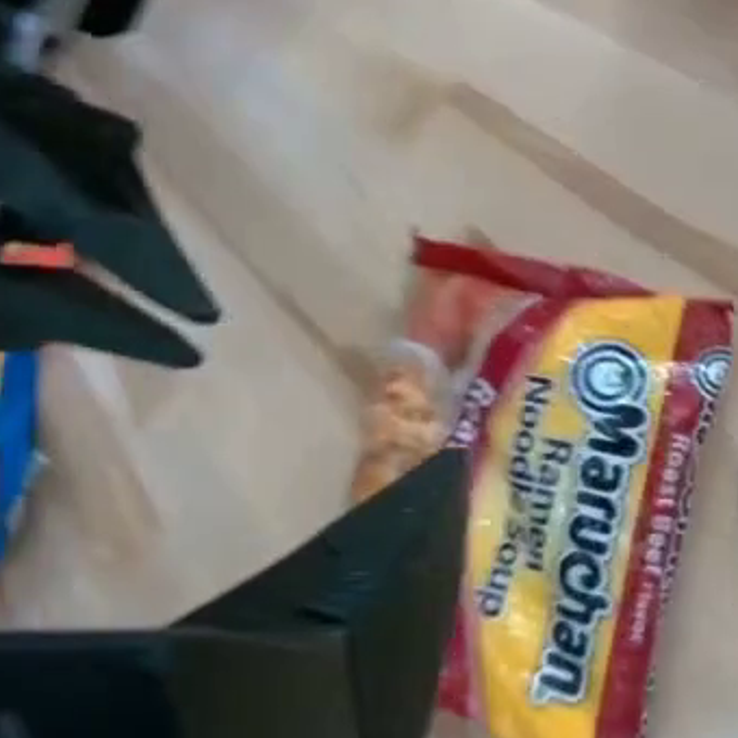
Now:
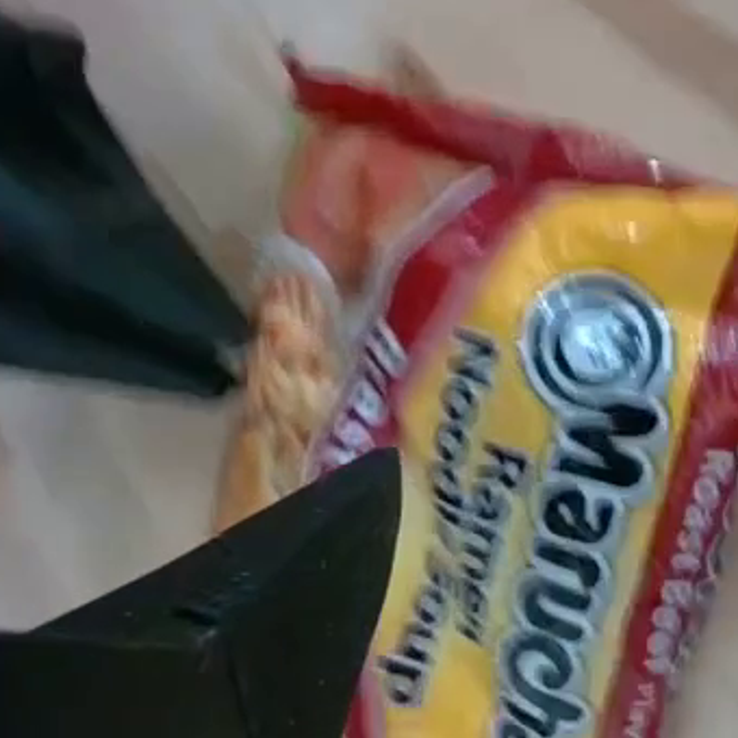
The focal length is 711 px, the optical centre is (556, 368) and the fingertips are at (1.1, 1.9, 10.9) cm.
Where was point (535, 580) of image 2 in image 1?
[577, 517]
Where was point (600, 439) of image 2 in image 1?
[613, 430]
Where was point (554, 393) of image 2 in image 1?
[586, 405]
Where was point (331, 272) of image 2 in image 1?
[441, 356]
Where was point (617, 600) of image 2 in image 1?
[626, 527]
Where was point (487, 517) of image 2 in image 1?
[547, 483]
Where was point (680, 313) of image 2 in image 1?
[654, 360]
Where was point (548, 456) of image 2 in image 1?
[584, 441]
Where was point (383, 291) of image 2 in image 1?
[479, 360]
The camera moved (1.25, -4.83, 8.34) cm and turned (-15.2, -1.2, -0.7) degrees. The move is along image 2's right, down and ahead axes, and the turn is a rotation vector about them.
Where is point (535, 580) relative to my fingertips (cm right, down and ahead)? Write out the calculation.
Match in image 1: (577, 517)
Lens distortion: small
With the camera's turn undone = (577, 517) rotated by (15.2, 1.2, 0.7) degrees = (591, 327)
Parallax in y = 327 - 580 = -253 px
Pixels from centre = 327 - 368 = -41 px
Depth = (focal length · move down - pixels from centre · move ahead) / parallax = (711 · (-4.83) - (-41) · 8.34) / (-253) = (-3434.13 - (-341.94)) / (-253) = -3092.19 / (-253) = 12.2 cm
Right of the camera = (x - centre x) · depth / focal length = (535 - 556) · 12.2 / 711 = -0.4 cm
Down from the camera = (y - centre y) · depth / focal length = (580 - 368) · 12.2 / 711 = 3.6 cm
Offset = (right, down, depth) - fingertips = (-0.4, 3.6, 12.2) - (1.1, 1.9, 10.9) = (-1.5, 1.7, 1.3) cm
Between the fingers? no
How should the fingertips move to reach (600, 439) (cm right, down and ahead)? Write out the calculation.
Match in image 1: (613, 430)
Lens distortion: small
With the camera's turn undone = (613, 430) rotated by (15.2, 1.2, 0.7) degrees = (629, 241)
Parallax in y = 241 - 439 = -198 px
Pixels from centre = 241 - 368 = -127 px
Depth = (focal length · move down - pixels from centre · move ahead) / parallax = (711 · (-4.83) - (-127) · 8.34) / (-198) = (-3434.13 - (-1059.18)) / (-198) = -2374.95 / (-198) = 12.0 cm
Right of the camera = (x - centre x) · depth / focal length = (600 - 556) · 12.0 / 711 = 0.7 cm
Down from the camera = (y - centre y) · depth / focal length = (439 - 368) · 12.0 / 711 = 1.2 cm
Offset = (right, down, depth) - fingertips = (0.7, 1.2, 12.0) - (1.1, 1.9, 10.9) = (-0.4, -0.7, 1.1) cm
Between the fingers? maybe
